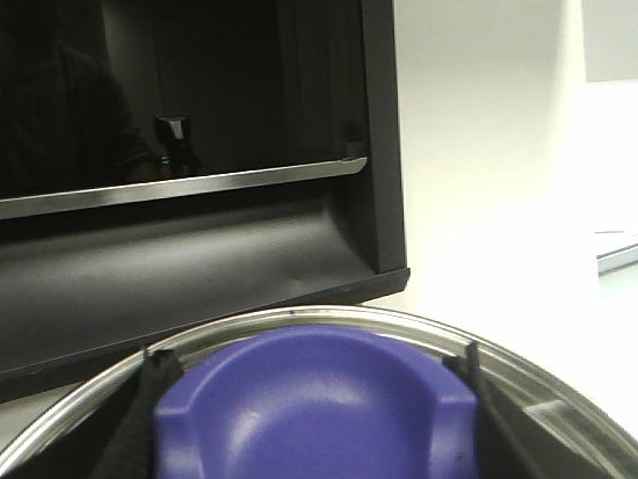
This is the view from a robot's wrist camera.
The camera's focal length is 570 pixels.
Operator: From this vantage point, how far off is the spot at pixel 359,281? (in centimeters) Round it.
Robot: Approximately 53 centimeters.
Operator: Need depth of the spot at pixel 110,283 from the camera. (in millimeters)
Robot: 434 millimeters.
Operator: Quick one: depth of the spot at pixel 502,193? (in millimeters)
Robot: Maybe 669 millimeters.
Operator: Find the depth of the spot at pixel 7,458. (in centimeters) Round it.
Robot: Somewhere near 13 centimeters.
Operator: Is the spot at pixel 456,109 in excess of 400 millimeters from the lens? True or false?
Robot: True
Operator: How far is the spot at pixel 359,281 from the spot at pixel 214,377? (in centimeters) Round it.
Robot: The distance is about 44 centimeters.
